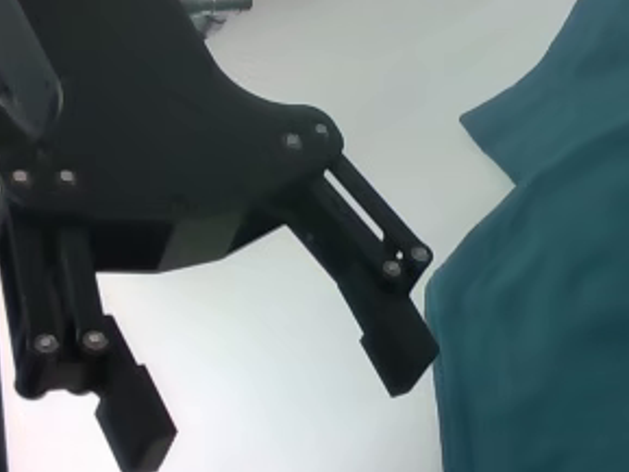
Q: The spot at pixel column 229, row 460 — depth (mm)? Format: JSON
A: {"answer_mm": 504}
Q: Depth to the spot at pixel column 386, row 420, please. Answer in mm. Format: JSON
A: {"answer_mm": 470}
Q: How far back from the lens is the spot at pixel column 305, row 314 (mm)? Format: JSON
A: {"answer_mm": 544}
